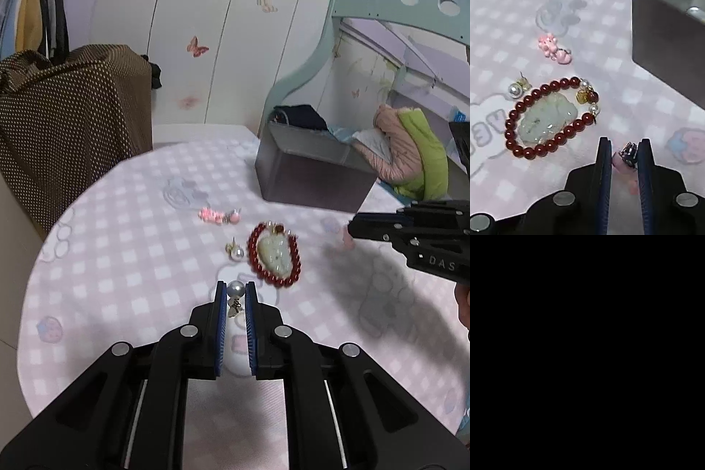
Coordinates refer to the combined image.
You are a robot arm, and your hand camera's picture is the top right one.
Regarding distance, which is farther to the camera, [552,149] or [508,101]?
[508,101]

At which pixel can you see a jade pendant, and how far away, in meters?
(552, 120), 0.185 meters

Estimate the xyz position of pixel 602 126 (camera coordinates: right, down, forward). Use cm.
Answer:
(1.0, 0.6, 18.5)

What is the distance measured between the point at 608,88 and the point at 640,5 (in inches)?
2.59

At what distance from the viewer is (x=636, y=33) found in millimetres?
184

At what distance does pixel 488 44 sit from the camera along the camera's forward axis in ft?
0.804

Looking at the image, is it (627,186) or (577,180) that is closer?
(577,180)

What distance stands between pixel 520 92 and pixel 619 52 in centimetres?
8.5

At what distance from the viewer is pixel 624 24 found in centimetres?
23.6

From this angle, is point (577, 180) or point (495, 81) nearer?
point (577, 180)

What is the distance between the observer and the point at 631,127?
0.597 ft

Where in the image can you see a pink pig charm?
[626,159]

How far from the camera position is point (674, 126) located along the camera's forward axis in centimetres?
17.8

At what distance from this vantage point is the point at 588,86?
0.644 ft

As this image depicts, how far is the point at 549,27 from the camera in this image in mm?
246

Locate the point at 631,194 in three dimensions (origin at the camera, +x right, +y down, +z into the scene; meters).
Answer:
(0.025, 0.046, 0.158)

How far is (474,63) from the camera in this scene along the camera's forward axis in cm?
23.4

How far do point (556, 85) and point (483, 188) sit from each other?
91mm

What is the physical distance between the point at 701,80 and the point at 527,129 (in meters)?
0.118
